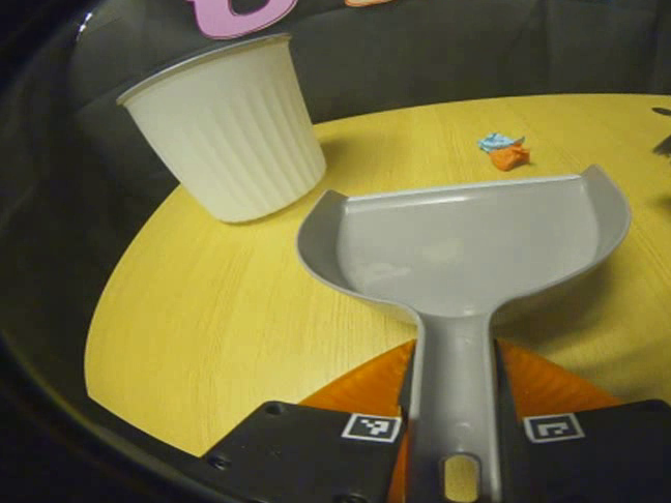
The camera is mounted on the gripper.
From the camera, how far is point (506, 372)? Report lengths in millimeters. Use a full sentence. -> Point (506, 372) is at a depth of 101mm.
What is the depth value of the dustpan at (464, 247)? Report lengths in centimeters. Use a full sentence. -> The camera sees the dustpan at (464, 247) at a depth of 20.9cm.
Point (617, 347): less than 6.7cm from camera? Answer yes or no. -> no
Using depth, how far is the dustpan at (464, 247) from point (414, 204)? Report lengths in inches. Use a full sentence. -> The straight-line distance between the dustpan at (464, 247) and point (414, 204) is 2.5in.
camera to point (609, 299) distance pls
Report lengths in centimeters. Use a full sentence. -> In this image, the depth of point (609, 299) is roughly 17.8cm.
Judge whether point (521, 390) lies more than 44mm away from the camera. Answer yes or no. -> yes
